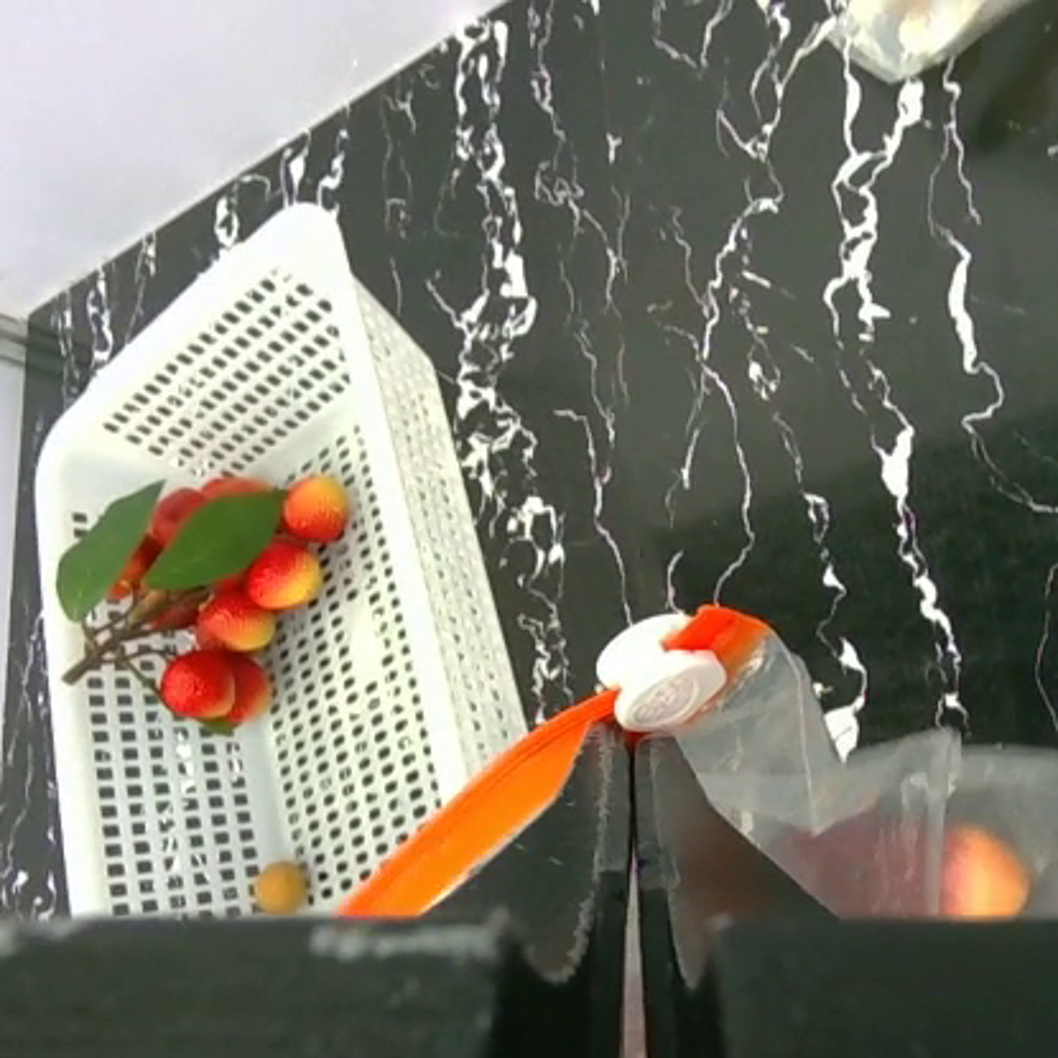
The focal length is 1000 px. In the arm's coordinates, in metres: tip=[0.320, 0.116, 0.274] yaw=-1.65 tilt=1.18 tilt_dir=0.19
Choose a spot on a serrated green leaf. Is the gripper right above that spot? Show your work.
Serrated green leaf: at (100, 557)
Where the gripper would land: (1033, 806)
Error right in the picture ~ -0.398 m
Error up in the picture ~ 0.128 m
Picture right, in the arm's axes = (cos(yaw), sin(yaw)) = (cos(-1.65), sin(-1.65)) = (-0.079, -0.997)
Picture up, in the arm's axes = (-sin(yaw), cos(yaw)) = (0.997, -0.079)
Move = error right * picture right + error up * picture up = -0.398 * (-0.079, -0.997) + 0.128 * (0.997, -0.079) = (0.159, 0.387) m
New position = tip + move = (0.320, 0.116) + (0.159, 0.387) = (0.479, 0.503) m
Distance to move = sqrt(0.159**2 + 0.387**2) = 0.418 m
Lined up (within 0.02 m)? 0.418 >= 0.02, so no
